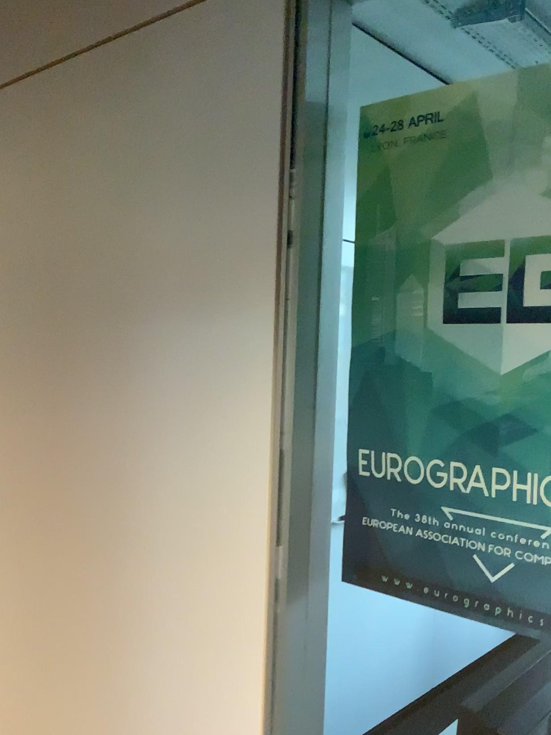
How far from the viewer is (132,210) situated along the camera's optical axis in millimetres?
1053

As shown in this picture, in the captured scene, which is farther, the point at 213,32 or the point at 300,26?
the point at 213,32

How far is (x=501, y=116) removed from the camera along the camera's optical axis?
784mm

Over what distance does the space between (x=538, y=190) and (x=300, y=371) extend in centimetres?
34

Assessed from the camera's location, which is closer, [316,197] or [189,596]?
[316,197]

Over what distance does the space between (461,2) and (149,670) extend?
97.2 inches

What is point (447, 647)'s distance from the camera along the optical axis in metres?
2.36

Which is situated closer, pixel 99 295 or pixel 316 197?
pixel 316 197

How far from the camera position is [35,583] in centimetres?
123

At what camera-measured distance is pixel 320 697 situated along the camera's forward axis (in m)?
0.93

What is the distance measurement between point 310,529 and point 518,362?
0.32 metres

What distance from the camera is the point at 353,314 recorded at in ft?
3.04

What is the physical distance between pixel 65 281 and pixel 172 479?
0.40 m

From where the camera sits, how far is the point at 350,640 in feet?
9.25

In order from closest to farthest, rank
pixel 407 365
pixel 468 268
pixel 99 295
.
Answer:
pixel 468 268
pixel 407 365
pixel 99 295

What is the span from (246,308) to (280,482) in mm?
221

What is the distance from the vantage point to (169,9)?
1.01m

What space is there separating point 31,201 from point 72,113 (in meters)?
0.17

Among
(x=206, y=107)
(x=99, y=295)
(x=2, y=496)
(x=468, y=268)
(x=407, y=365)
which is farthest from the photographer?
(x=2, y=496)

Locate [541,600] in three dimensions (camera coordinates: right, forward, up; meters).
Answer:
(0.28, 0.74, -0.24)

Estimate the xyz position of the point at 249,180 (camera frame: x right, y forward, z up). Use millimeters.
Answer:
(-32, 894, 233)

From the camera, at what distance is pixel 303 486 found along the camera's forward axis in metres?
0.87

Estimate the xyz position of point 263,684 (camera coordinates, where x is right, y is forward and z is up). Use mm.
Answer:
(-15, 860, -383)
